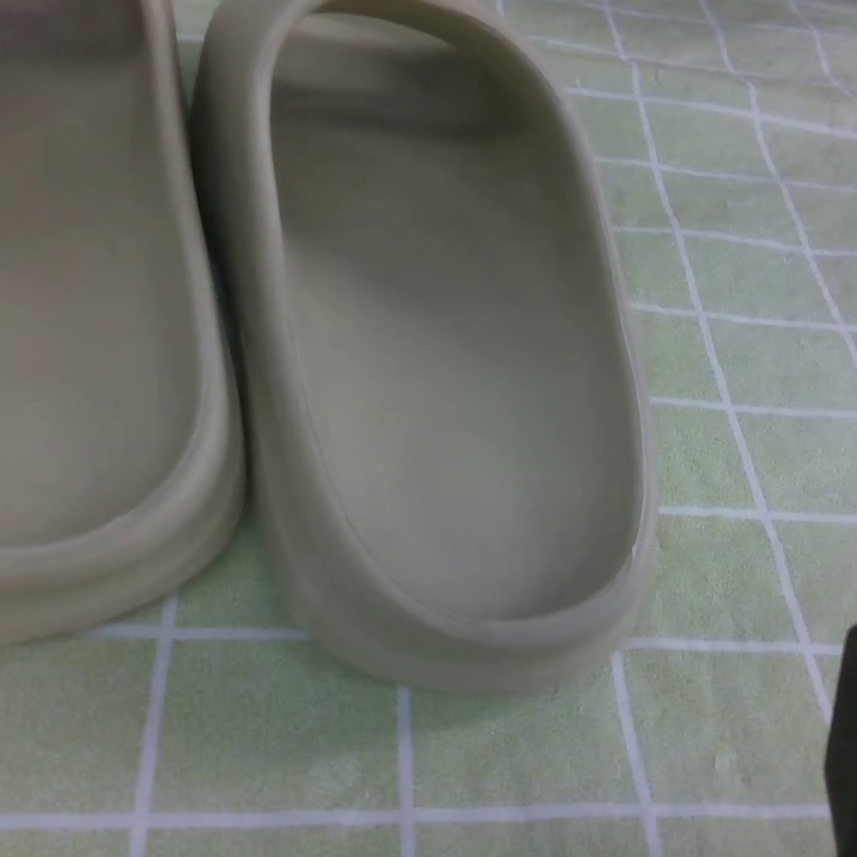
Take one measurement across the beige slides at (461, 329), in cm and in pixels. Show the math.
Physical size ~ 9.1 cm
Endpoints: (242, 369), (622, 300)
Size in the image = sqrt((622 - 242)**2 + (369 - 300)**2) = 386 px
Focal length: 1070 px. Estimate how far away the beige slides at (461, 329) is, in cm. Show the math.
Distance from the camera = focal length * physical size / size in the image = 1070 * 9.1 / 386 = 25.2 cm
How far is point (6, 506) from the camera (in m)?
0.217
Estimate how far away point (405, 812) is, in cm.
20.4
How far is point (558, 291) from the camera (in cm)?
27.2
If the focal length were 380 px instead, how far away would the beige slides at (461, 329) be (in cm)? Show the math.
Distance from the camera = focal length * physical size / size in the image = 380 * 9.1 / 386 = 9.0 cm
